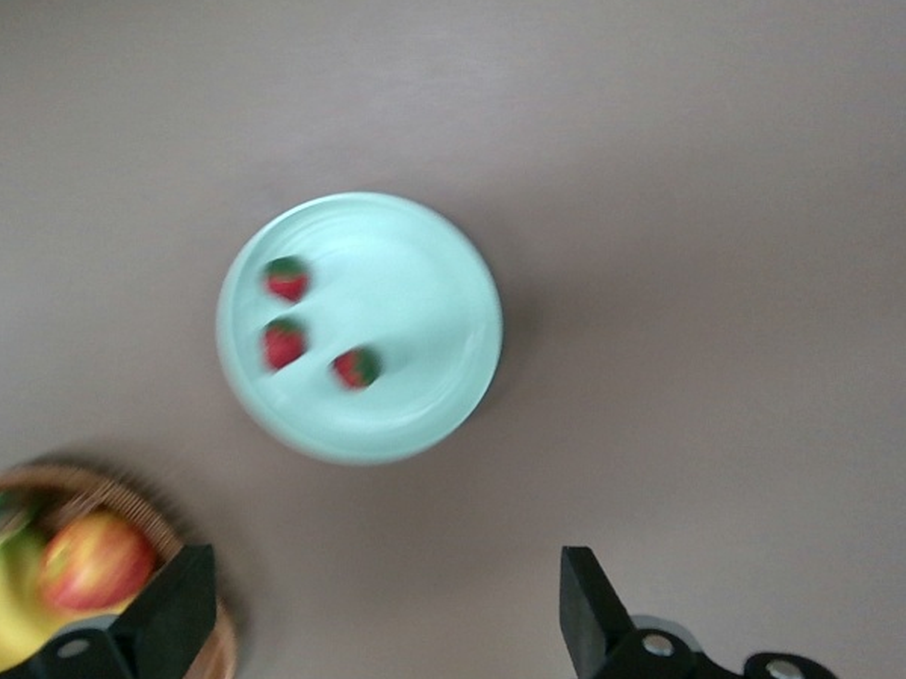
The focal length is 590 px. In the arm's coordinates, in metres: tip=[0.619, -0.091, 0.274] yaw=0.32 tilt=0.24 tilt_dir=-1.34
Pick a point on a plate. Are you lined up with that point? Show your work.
Plate: at (403, 286)
Spot straight below the gripper: (419, 300)
Offset right in the image ≈ -0.011 m
Offset up in the image ≈ 0.011 m
Image right, in the arm's axes = (cos(yaw), sin(yaw)) = (cos(0.32), sin(0.32)) = (0.949, 0.315)
Image up, in the arm's axes = (-sin(yaw), cos(yaw)) = (-0.315, 0.949)
Move = offset right · image right + offset up · image up = -0.011 · (0.949, 0.315) + 0.011 · (-0.315, 0.949) = (-0.014, 0.007) m
Goal = tip + move = (0.619, -0.091) + (-0.014, 0.007) = (0.605, -0.084) m
Distance to move = √((-0.014)² + 0.007²) = 0.016 m
Lined up (within 0.02 m)? 0.016 < 0.02, so yes
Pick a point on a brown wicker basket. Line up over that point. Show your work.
Brown wicker basket: at (77, 489)
Spot straight below the gripper: (419, 300)
Offset right in the image ≈ -0.273 m
Offset up in the image ≈ -0.142 m
Image right, in the arm's axes = (cos(yaw), sin(yaw)) = (cos(0.32), sin(0.32)) = (0.949, 0.315)
Image up, in the arm's axes = (-sin(yaw), cos(yaw)) = (-0.315, 0.949)
Move = offset right · image right + offset up · image up = -0.273 · (0.949, 0.315) + (-0.142) · (-0.315, 0.949) = (-0.214, -0.221) m
Goal = tip + move = (0.619, -0.091) + (-0.214, -0.221) = (0.405, -0.312) m
Distance to move = √((-0.214)² + (-0.221)²) = 0.308 m
Lined up before moving (within 0.02 m)? 0.308 ≥ 0.02, so no
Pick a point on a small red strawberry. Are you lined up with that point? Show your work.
Small red strawberry: at (286, 274)
Spot straight below the gripper: (419, 300)
Offset right in the image ≈ -0.092 m
Offset up in the image ≈ 0.025 m
Image right, in the arm's axes = (cos(yaw), sin(yaw)) = (cos(0.32), sin(0.32)) = (0.949, 0.315)
Image up, in the arm's axes = (-sin(yaw), cos(yaw)) = (-0.315, 0.949)
Move = offset right · image right + offset up · image up = -0.092 · (0.949, 0.315) + 0.025 · (-0.315, 0.949) = (-0.095, -0.005) m
Goal = tip + move = (0.619, -0.091) + (-0.095, -0.005) = (0.524, -0.096) m
Distance to move = √((-0.095)² + (-0.005)²) = 0.095 m
Lined up (within 0.02 m)? 0.095 ≥ 0.02, so no
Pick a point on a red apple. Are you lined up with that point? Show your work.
Red apple: at (97, 561)
Spot straight below the gripper: (419, 300)
Offset right in the image ≈ -0.242 m
Offset up in the image ≈ -0.179 m
Image right, in the arm's axes = (cos(yaw), sin(yaw)) = (cos(0.32), sin(0.32)) = (0.949, 0.315)
Image up, in the arm's axes = (-sin(yaw), cos(yaw)) = (-0.315, 0.949)
Move = offset right · image right + offset up · image up = -0.242 · (0.949, 0.315) + (-0.179) · (-0.315, 0.949) = (-0.173, -0.246) m
Goal = tip + move = (0.619, -0.091) + (-0.173, -0.246) = (0.446, -0.337) m
Distance to move = √((-0.173)² + (-0.246)²) = 0.301 m
Lined up (within 0.02 m)? 0.301 ≥ 0.02, so no
